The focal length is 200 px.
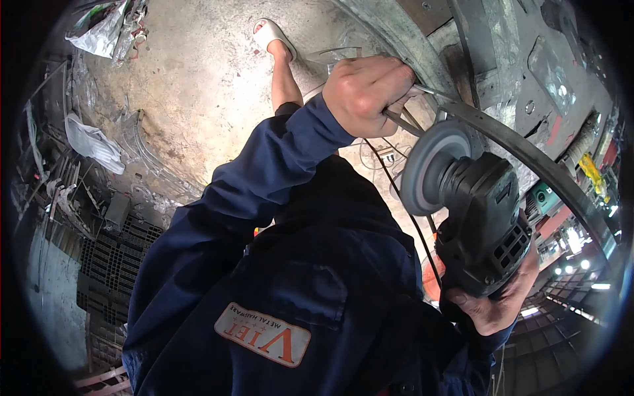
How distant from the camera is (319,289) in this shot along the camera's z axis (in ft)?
0.562

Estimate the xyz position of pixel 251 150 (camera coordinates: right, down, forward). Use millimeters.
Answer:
(-89, -58, 238)

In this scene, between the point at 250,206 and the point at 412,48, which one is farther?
the point at 250,206

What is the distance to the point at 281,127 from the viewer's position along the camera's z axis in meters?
0.235

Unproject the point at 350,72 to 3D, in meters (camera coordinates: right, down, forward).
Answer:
(0.025, -0.114, 0.161)

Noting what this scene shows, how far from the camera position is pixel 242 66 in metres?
0.844

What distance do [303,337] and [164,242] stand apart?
180 millimetres

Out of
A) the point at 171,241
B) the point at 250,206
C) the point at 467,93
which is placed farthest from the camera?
the point at 250,206

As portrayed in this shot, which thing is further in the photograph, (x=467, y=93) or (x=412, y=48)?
(x=467, y=93)

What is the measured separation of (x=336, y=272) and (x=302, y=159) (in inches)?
5.07

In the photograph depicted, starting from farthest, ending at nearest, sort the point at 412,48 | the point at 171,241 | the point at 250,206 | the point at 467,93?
the point at 250,206
the point at 171,241
the point at 467,93
the point at 412,48

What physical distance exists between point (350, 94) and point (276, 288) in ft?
0.617

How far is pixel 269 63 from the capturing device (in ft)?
2.843

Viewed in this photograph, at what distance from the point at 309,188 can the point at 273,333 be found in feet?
0.928

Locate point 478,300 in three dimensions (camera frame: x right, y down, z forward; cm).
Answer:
(12.2, 8.1, 11.0)

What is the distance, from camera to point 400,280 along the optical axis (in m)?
0.227

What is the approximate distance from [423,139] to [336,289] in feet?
0.468

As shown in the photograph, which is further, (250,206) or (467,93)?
(250,206)

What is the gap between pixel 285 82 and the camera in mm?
669

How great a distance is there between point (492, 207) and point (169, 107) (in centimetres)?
145.1

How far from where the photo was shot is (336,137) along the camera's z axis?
225mm

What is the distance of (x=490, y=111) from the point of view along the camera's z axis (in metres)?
0.155

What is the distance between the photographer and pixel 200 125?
107.3 cm
